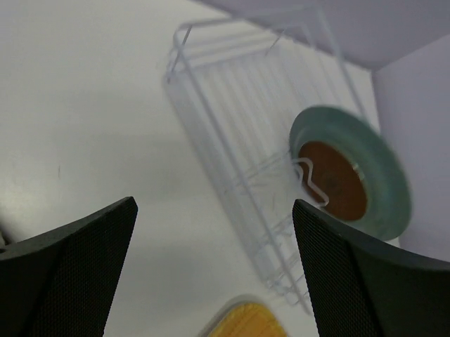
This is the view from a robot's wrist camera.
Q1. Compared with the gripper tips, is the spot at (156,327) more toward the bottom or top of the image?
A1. bottom

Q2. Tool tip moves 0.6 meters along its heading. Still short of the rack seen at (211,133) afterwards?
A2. no

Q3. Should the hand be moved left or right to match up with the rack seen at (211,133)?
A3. left

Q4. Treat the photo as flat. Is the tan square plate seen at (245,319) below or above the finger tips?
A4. below

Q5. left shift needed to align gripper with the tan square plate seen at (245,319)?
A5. no

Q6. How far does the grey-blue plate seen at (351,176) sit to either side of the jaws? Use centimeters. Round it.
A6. right by 17 centimeters

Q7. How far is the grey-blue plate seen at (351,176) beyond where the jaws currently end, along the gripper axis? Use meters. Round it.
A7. about 0.14 meters

